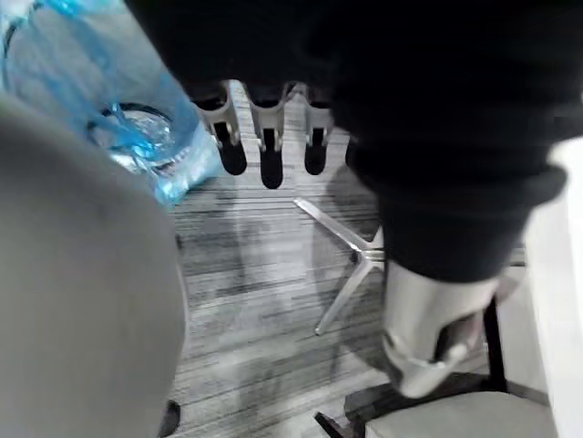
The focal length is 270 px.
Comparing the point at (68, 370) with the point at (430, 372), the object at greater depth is the point at (68, 370).
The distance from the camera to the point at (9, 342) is 86 millimeters.
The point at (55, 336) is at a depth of 99 millimeters.
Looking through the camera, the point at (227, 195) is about 597 millimeters away.
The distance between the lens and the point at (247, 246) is 602 millimeters.
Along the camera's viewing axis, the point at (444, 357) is 68 millimeters out.
